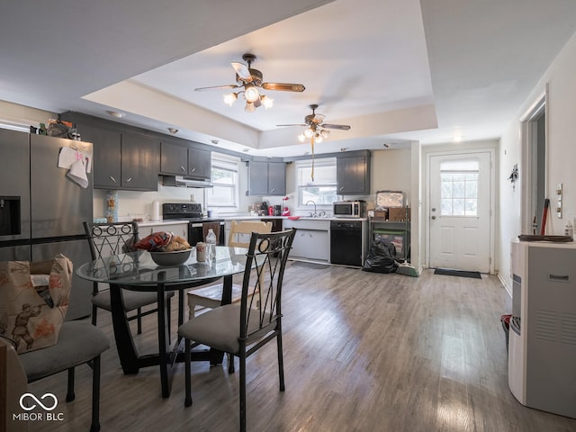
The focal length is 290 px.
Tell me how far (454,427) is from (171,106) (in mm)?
4242

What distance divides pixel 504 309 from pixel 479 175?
2514 millimetres

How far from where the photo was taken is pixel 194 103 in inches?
161

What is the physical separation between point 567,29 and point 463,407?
2.37 metres

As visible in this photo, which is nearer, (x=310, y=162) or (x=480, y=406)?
(x=480, y=406)

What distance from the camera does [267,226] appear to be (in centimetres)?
280

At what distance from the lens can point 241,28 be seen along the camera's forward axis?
1.86m

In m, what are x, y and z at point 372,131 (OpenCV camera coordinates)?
(1.32, -1.32, 4.50)

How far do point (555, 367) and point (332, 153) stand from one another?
4.73 m

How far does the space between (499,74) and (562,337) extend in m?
2.02

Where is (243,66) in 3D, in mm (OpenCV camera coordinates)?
(-391, -1314, 2525)

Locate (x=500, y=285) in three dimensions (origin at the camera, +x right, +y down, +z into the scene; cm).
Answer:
(300, 98, 406)

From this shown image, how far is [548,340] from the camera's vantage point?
162 cm

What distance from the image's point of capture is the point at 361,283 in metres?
4.21

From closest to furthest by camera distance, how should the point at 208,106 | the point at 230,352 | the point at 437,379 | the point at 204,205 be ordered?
the point at 230,352
the point at 437,379
the point at 208,106
the point at 204,205

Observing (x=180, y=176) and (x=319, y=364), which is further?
(x=180, y=176)

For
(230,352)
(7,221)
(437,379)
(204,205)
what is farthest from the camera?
(204,205)

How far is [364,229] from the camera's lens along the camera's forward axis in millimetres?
5273

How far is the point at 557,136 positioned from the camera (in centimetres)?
215

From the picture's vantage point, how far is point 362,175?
5500mm

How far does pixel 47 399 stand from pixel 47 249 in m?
1.51

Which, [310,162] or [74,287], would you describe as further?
[310,162]

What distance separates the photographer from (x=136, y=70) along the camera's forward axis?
7.98 feet
